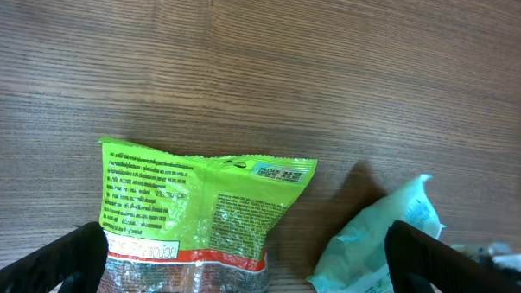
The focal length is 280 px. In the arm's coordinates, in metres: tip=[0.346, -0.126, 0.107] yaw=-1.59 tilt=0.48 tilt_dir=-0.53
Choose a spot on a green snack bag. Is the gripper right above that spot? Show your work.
Green snack bag: at (193, 207)
Going straight down, the gripper lands at: (211, 184)
Gap right in the picture: about -0.012 m
Gap up in the picture: about -0.015 m
Picture right, in the arm's axes = (cos(yaw), sin(yaw)) = (cos(-1.59), sin(-1.59)) = (-0.019, -1.000)
Picture up, in the arm's axes = (-sin(yaw), cos(yaw)) = (1.000, -0.019)
Move = gap right * picture right + gap up * picture up = -0.012 * (-0.019, -1.000) + (-0.015) * (1.000, -0.019) = (-0.015, 0.012) m
New position = tip + move = (0.346, -0.126) + (-0.015, 0.012) = (0.331, -0.114) m
Length of the move = sqrt((-0.015)^2 + 0.012^2) = 0.019 m
Lined up (within 0.02 m)? 0.019 < 0.02, so yes
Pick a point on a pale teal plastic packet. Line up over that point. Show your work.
Pale teal plastic packet: at (352, 270)
Going straight down, the gripper lands at: (211, 184)
Gap right in the picture: about 0.107 m
Gap up in the picture: about -0.071 m
Picture right, in the arm's axes = (cos(yaw), sin(yaw)) = (cos(-1.59), sin(-1.59)) = (-0.019, -1.000)
Picture up, in the arm's axes = (-sin(yaw), cos(yaw)) = (1.000, -0.019)
Move = gap right * picture right + gap up * picture up = 0.107 * (-0.019, -1.000) + (-0.071) * (1.000, -0.019) = (-0.073, -0.106) m
New position = tip + move = (0.346, -0.126) + (-0.073, -0.106) = (0.273, -0.232) m
Length of the move = sqrt((-0.073)^2 + (-0.106)^2) = 0.129 m
Lined up before the move (within 0.02 m)? 0.129 >= 0.02, so no
